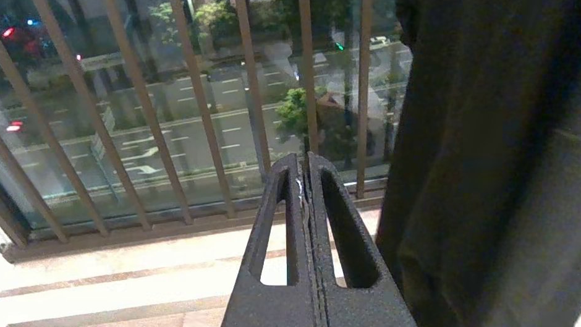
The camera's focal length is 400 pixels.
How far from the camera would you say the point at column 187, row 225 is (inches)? 45
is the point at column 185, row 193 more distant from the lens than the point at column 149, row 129 Yes.
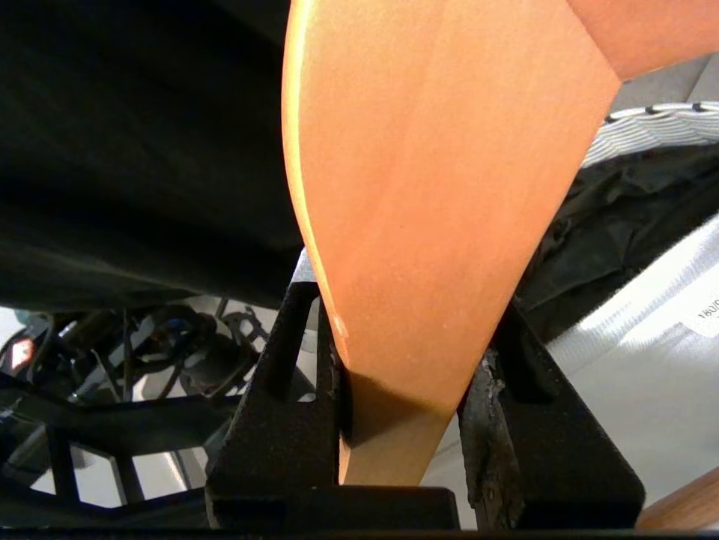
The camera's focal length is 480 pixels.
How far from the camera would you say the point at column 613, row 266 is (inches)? 20
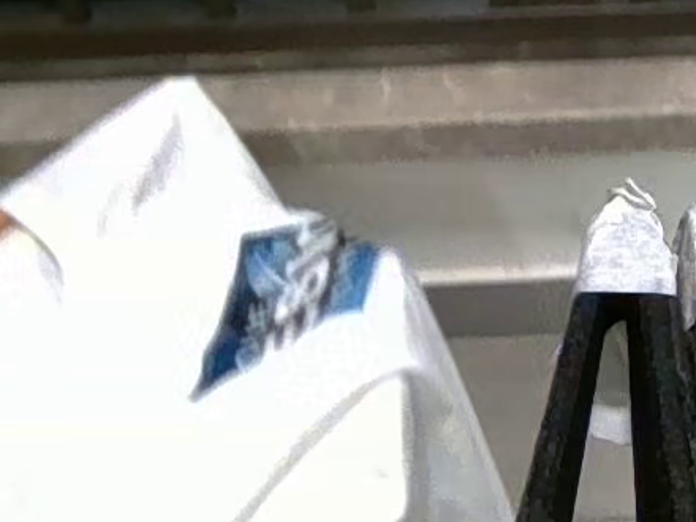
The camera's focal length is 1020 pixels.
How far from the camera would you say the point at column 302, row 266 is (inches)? 24
